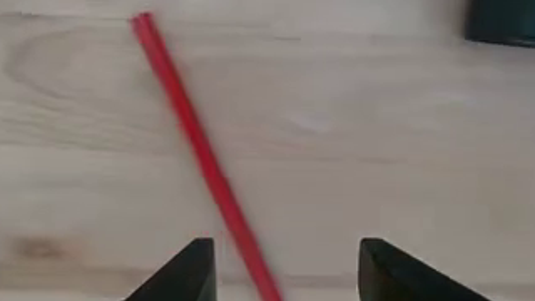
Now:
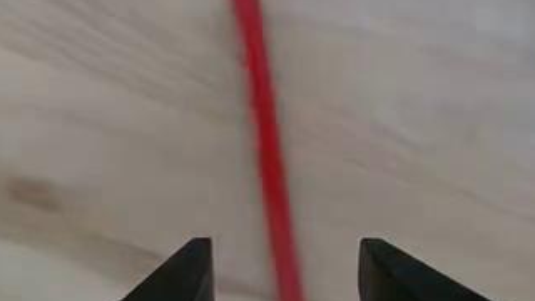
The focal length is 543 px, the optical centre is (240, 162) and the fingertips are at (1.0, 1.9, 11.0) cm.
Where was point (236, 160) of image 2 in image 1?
[186, 182]
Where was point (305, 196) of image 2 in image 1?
[249, 196]
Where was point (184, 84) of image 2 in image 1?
[128, 133]
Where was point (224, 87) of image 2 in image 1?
[160, 128]
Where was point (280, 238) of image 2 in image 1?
[240, 233]
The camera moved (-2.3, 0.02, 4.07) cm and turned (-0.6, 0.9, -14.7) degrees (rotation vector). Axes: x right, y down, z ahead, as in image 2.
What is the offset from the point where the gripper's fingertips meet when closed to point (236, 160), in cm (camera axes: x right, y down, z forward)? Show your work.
Same point in image 1: (186, 182)
Lens distortion: small
Corrected for the turn = (186, 182) rotated by (0.6, -0.9, 14.7) degrees = (175, 161)
Parallax in x = 175 - 236 = -61 px
Pixels from centre = 175 - 240 = -65 px
Depth = (focal length * move right - pixels from centre * move ahead) / parallax = (543 * (-2.3) - (-65) * 4.07) / (-61) = (-1248.9 - (-264.55)) / (-61) = -984.35 / (-61) = 16.1 cm
Right of the camera = (x - centre x) * depth / focal length = (236 - 240) * 16.1 / 543 = -0.1 cm
Down from the camera = (y - centre y) * depth / focal length = (160 - 162) * 16.1 / 543 = -0.1 cm
Offset = (right, down, depth) - fingertips = (-0.1, -0.1, 16.1) - (1.0, 1.9, 11.0) = (-1.1, -2.0, 5.1) cm
Between the fingers? no
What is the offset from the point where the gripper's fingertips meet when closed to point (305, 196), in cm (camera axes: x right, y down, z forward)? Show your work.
Same point in image 1: (249, 196)
Lens distortion: small
Corrected for the turn = (249, 196) rotated by (0.6, -0.9, 14.7) degrees = (232, 190)
Parallax in x = 232 - 305 = -73 px
Pixels from centre = 232 - 240 = -8 px
Depth = (focal length * move right - pixels from centre * move ahead) / parallax = (543 * (-2.3) - (-8) * 4.07) / (-73) = (-1248.9 - (-32.56)) / (-73) = -1216.34 / (-73) = 16.7 cm
Right of the camera = (x - centre x) * depth / focal length = (305 - 240) * 16.7 / 543 = 2.0 cm
Down from the camera = (y - centre y) * depth / focal length = (196 - 162) * 16.7 / 543 = 1.0 cm
Offset = (right, down, depth) - fingertips = (2.0, 1.0, 16.7) - (1.0, 1.9, 11.0) = (1.0, -0.9, 5.7) cm
Between the fingers? no
